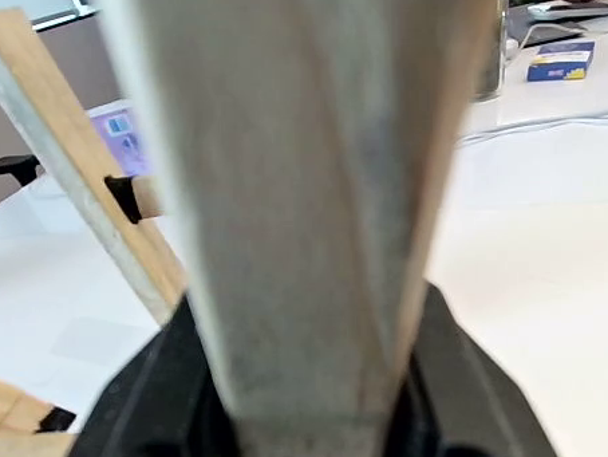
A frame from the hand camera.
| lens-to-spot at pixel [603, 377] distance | 22.3 cm |
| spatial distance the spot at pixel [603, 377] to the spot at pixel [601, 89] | 47.6 cm |
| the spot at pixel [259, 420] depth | 6.1 cm |
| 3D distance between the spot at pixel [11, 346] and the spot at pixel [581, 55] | 79.4 cm |
